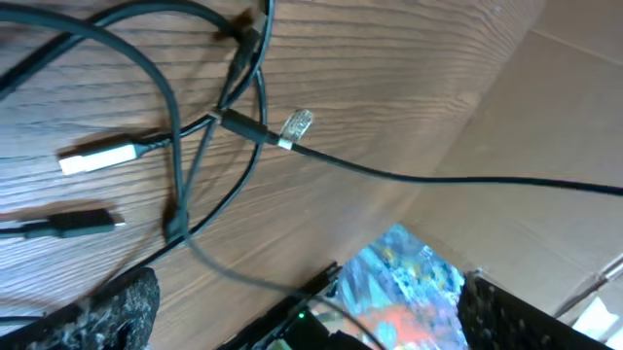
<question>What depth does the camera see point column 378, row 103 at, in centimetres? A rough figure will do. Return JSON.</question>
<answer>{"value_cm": 34}</answer>
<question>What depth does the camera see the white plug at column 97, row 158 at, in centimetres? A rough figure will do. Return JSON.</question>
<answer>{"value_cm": 14}</answer>
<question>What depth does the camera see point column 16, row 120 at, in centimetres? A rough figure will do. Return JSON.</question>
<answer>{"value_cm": 11}</answer>
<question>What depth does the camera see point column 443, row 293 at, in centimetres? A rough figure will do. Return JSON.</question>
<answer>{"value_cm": 96}</answer>
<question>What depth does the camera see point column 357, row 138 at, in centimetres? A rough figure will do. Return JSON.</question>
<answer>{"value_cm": 35}</answer>
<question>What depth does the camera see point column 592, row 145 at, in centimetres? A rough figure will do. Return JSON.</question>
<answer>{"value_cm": 62}</answer>
